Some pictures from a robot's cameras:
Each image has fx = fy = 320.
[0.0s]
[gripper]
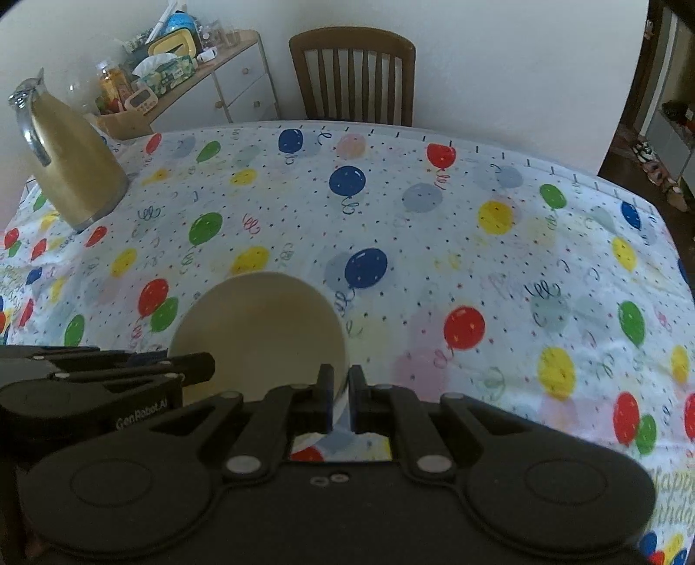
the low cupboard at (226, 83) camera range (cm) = 77.3
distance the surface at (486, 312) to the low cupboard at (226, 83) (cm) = 95.1
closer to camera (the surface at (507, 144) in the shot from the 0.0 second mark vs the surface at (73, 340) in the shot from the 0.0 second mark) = surface at (73, 340) in the shot from the 0.0 second mark
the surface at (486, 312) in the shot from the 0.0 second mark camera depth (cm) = 26.8
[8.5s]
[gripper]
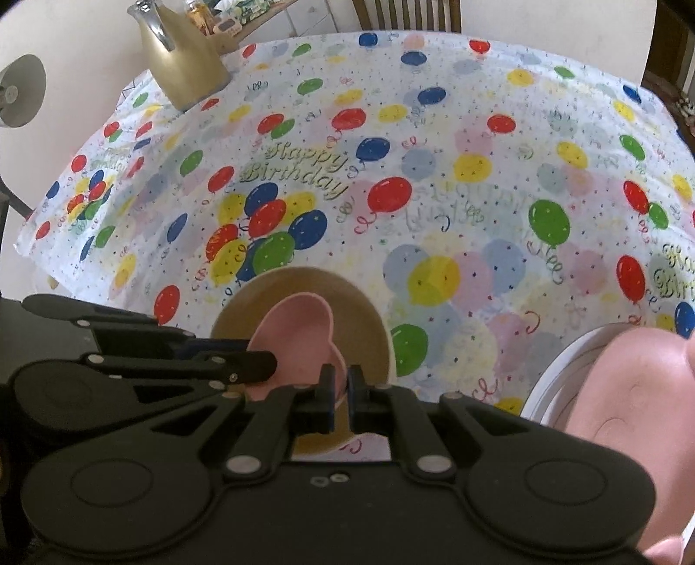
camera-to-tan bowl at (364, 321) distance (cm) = 17.5
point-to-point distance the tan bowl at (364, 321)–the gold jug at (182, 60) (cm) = 62.5
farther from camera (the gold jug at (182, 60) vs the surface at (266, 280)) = gold jug at (182, 60)
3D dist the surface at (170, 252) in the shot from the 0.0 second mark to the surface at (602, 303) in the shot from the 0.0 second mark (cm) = 48.9
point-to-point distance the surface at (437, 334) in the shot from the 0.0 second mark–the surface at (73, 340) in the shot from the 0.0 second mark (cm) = 42.5
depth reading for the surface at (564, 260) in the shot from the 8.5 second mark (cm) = 24.3
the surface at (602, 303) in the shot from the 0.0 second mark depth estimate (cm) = 25.3
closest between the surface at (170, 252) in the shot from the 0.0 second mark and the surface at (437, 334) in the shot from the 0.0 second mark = surface at (437, 334) in the shot from the 0.0 second mark
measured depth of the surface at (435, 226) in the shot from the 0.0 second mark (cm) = 32.3
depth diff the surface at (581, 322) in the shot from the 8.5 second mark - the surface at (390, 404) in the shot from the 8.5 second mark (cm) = 12.7
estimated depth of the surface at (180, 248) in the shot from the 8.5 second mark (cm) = 37.0
